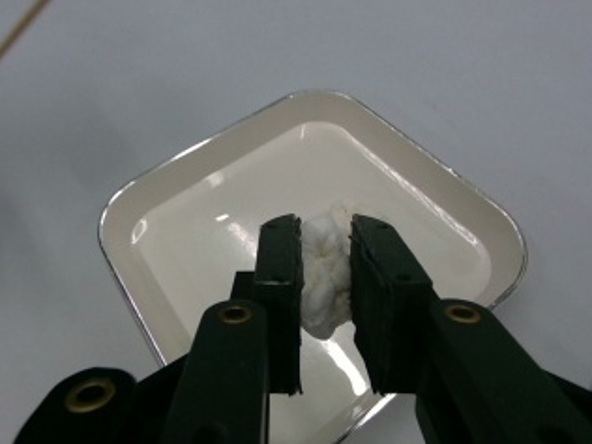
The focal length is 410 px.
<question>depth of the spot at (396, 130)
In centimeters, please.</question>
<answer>It's roughly 20.5 cm from the lens.</answer>
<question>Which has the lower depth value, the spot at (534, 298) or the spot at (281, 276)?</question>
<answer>I'd say the spot at (281, 276).</answer>
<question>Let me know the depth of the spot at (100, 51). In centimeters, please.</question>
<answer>About 30.1 cm from the camera.</answer>
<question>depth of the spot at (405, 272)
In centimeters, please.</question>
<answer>7.5 cm or so.</answer>
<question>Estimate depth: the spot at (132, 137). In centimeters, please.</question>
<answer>24.5 cm, roughly.</answer>
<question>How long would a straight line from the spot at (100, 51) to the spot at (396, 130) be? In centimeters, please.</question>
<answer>They're about 23.4 cm apart.</answer>
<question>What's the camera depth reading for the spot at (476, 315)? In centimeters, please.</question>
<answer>Approximately 6.9 cm.</answer>
